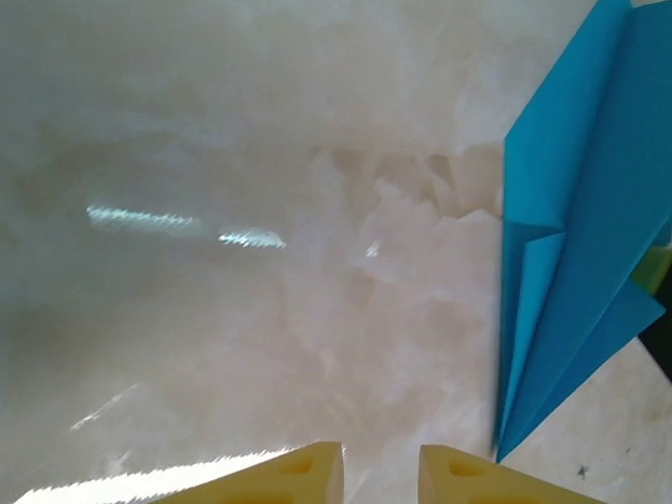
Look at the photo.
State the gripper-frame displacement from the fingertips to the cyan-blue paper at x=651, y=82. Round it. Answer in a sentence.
Go 11 cm right, 6 cm up and 14 cm forward.
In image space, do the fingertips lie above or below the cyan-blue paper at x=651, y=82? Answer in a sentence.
The fingertips appear below the cyan-blue paper at x=651, y=82 in the photo.
